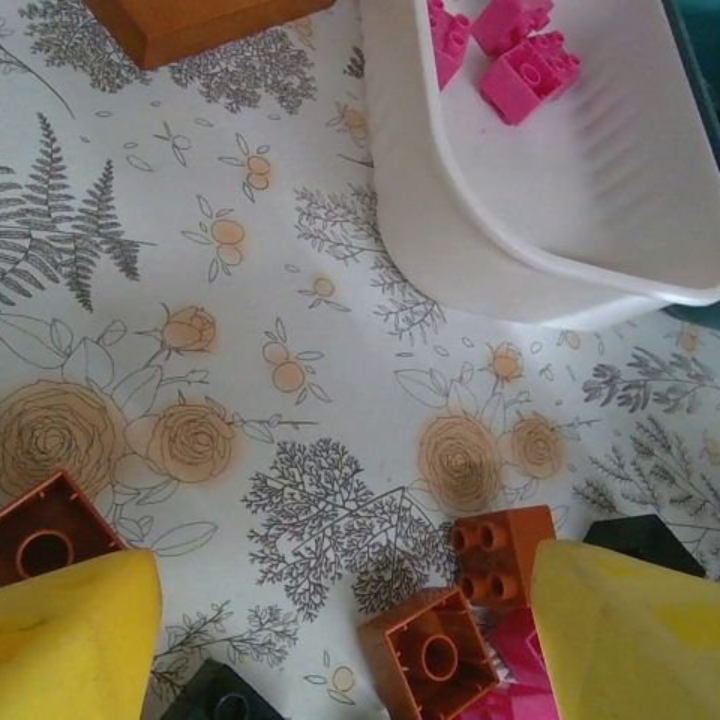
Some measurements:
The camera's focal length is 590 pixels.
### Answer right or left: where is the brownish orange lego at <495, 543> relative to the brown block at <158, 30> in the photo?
right

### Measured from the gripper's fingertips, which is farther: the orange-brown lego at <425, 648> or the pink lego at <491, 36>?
the pink lego

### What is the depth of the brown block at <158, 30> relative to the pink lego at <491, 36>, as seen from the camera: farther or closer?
closer

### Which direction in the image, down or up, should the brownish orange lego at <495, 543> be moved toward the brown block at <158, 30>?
up

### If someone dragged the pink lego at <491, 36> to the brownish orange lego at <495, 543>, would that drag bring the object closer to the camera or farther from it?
closer

